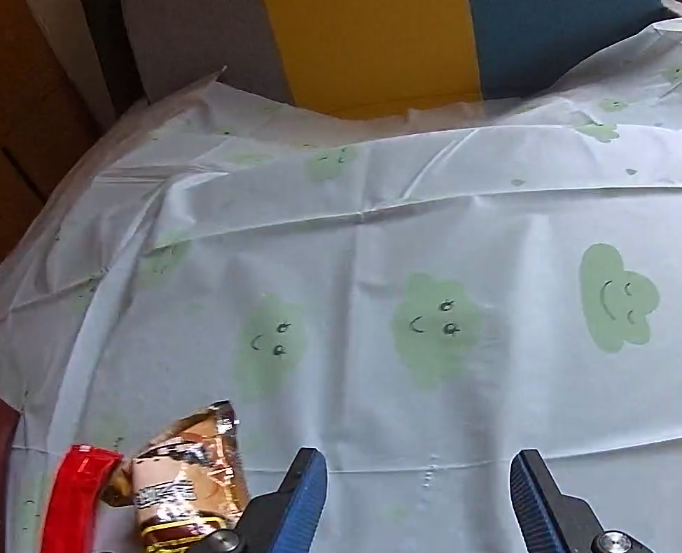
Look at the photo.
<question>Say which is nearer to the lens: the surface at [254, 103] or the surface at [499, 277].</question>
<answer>surface at [499, 277]</answer>
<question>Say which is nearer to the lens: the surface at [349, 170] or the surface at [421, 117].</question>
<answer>surface at [349, 170]</answer>
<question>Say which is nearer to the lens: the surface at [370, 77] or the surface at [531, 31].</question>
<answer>surface at [531, 31]</answer>
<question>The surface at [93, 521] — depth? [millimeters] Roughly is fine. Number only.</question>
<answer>193</answer>
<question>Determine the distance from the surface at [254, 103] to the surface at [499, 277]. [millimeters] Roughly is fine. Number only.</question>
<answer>667</answer>
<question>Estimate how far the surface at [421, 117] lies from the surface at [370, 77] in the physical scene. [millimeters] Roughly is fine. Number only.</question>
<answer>150</answer>
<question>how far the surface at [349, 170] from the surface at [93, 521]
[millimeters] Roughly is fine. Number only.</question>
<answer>298</answer>
